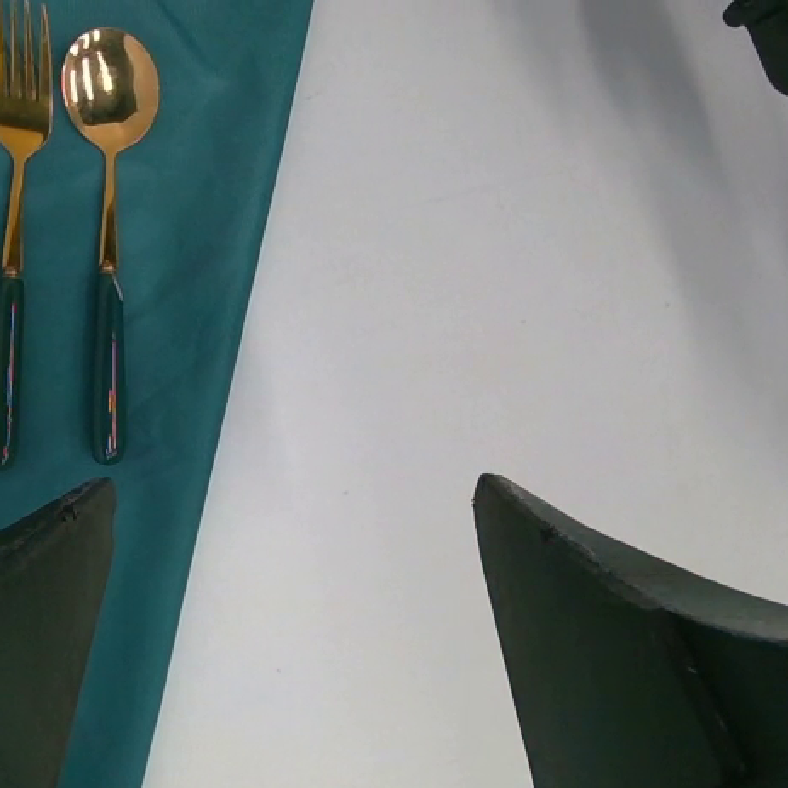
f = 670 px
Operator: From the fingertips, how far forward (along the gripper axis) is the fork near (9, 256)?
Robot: About 15.5 cm.
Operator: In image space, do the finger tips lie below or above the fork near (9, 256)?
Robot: Below.
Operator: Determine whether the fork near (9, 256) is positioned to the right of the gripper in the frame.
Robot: No.
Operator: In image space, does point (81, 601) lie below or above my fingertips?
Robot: Below.
